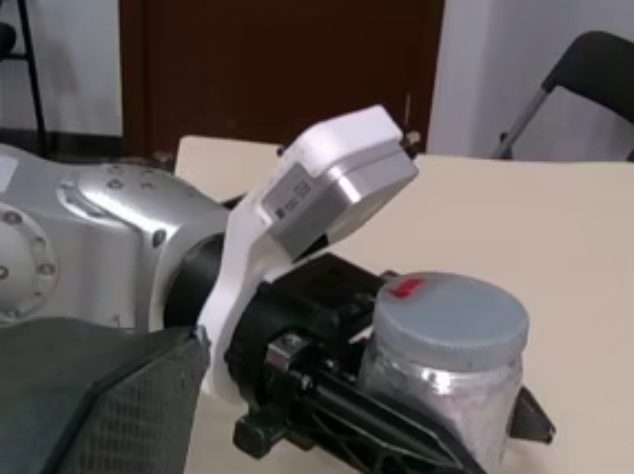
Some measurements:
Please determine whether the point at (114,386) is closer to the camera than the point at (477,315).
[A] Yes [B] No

[A]

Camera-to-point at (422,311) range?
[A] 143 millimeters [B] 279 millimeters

[B]

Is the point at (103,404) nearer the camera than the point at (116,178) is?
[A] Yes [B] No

[A]

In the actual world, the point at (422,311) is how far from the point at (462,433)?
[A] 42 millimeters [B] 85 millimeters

[A]

